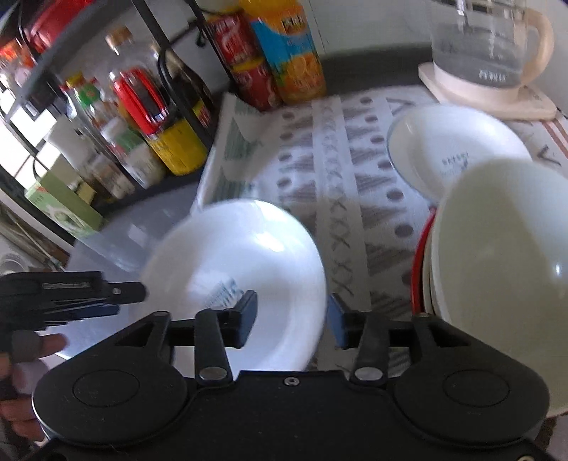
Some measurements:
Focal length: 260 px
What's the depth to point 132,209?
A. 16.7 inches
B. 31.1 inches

A

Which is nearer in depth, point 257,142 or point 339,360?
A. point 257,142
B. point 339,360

B

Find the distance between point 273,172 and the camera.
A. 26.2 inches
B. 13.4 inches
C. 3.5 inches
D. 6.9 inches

B

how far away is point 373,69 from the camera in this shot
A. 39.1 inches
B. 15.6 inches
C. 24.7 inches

B

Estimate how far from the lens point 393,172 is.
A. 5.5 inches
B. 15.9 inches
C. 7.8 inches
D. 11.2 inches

D

